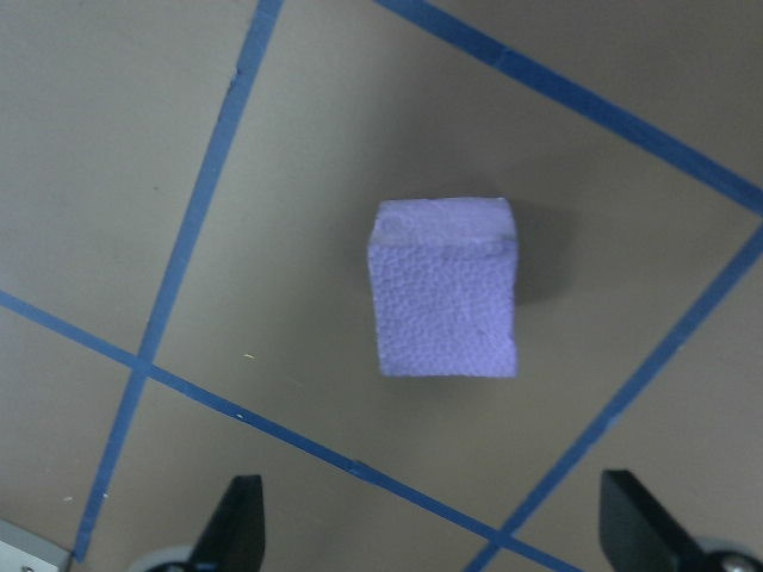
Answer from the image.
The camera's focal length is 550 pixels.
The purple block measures 5.3 centimeters across.
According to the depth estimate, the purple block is 20.6 centimeters from the camera.
